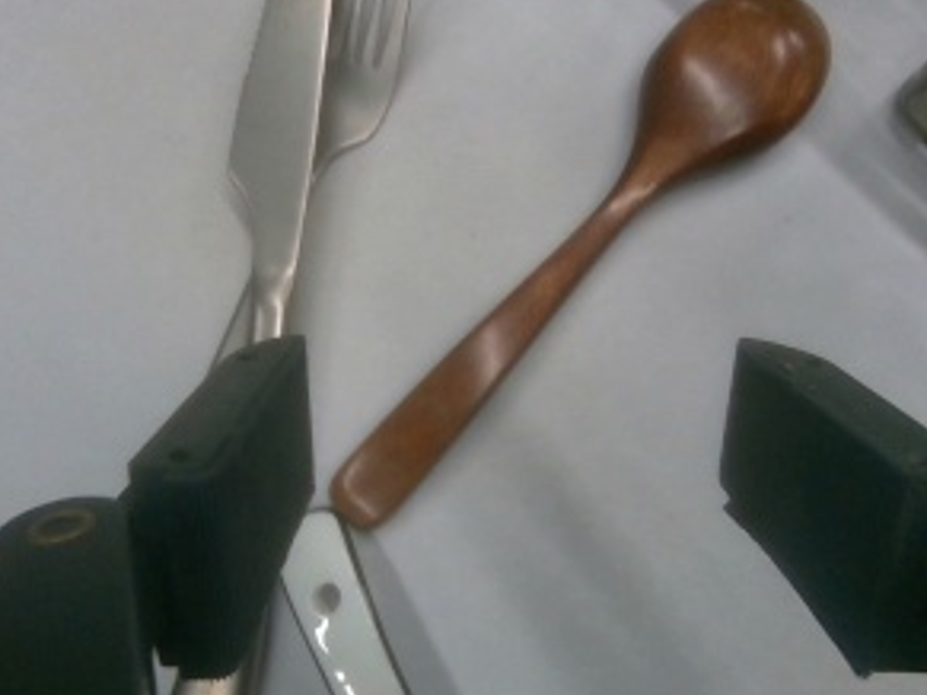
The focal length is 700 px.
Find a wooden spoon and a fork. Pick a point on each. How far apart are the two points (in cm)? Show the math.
Wooden spoon: at (734, 78), depth ≈ 17.2 cm
Fork: at (367, 23), depth ≈ 18.8 cm
Offset across the image ≈ 9.6 cm
Depth offset = 18.8 - 17.2 = 1.6 cm
Distance = √(offset across the image² + depth offset²) = √(9.6² + 1.6²) = 9.7 cm
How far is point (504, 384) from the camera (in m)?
0.168
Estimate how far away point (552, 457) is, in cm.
16.4
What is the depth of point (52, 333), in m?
0.173
